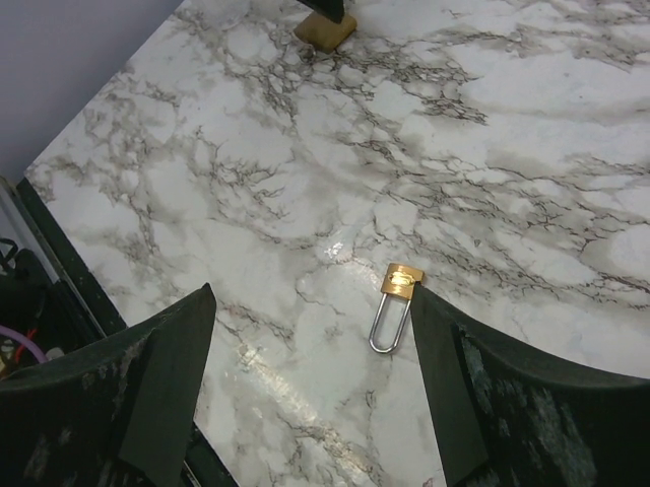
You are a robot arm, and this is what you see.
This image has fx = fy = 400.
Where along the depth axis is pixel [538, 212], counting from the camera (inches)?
12.5 inches.
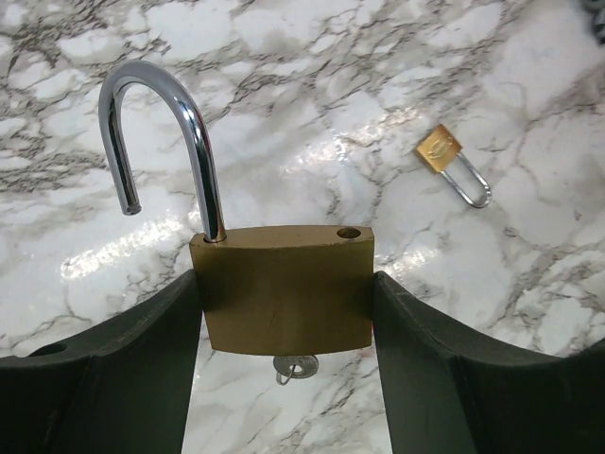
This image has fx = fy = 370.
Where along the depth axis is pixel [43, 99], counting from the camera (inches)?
9.4 inches.
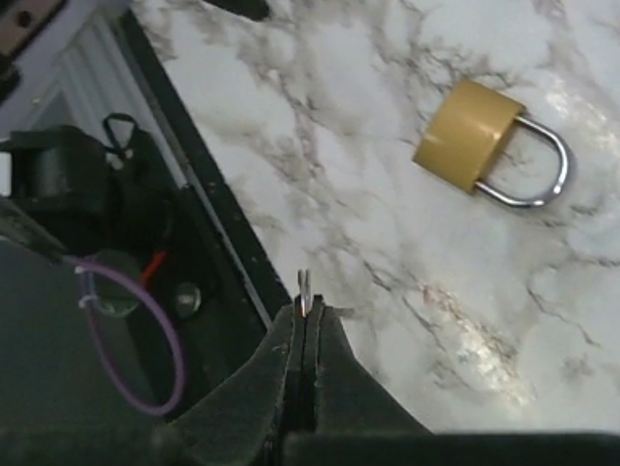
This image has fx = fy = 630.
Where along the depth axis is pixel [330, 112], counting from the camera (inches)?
19.7 inches.
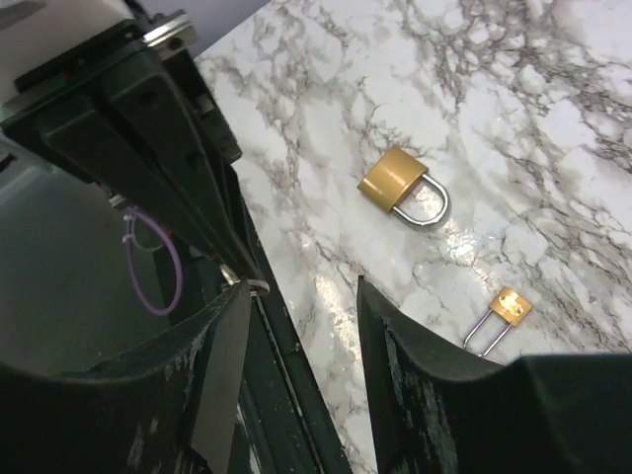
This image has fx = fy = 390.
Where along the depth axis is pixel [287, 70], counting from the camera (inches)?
22.4 inches.
